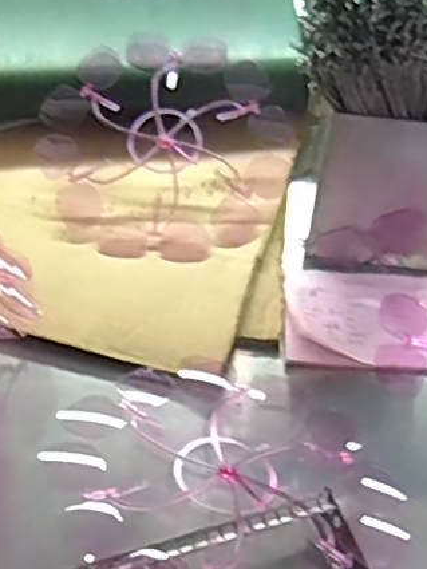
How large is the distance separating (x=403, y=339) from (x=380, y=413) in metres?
0.09

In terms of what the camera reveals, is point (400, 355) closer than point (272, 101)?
Yes

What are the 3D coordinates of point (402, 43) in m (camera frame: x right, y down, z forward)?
(0.145, -0.186, 0.597)

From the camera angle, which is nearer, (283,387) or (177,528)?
(177,528)

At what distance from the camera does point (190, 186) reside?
879 millimetres

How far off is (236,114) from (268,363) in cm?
30.7

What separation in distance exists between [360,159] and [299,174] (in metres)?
0.16

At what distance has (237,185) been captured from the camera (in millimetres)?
880

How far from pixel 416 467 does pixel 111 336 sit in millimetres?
325

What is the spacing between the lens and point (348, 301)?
0.81 m

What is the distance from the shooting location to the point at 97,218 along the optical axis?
2.785 ft

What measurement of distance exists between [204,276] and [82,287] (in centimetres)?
13.1

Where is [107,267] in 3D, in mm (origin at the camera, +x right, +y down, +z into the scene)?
(-116, -19, 815)

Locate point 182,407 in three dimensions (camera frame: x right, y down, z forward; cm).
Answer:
(-3.1, 12.0, 72.6)

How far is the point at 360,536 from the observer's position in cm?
66.7

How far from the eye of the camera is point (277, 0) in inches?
37.91

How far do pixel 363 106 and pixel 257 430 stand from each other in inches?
12.39

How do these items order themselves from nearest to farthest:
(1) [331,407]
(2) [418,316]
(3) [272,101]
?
(1) [331,407], (2) [418,316], (3) [272,101]

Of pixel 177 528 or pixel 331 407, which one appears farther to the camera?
pixel 331 407

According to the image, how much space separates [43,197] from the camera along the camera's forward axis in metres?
0.86

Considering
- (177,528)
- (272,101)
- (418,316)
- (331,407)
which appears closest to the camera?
(177,528)

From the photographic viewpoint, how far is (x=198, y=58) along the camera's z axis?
0.91 m

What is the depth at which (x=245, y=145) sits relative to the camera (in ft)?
2.93
